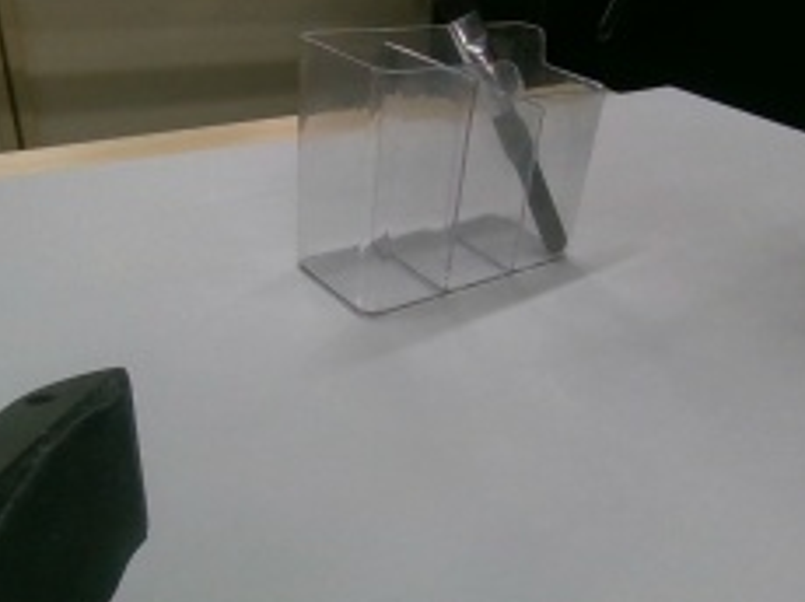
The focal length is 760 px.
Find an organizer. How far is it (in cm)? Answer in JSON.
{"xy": [442, 145], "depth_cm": 28.9}
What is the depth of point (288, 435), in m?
0.249
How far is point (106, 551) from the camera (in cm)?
8.2
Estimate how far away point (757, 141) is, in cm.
58.9
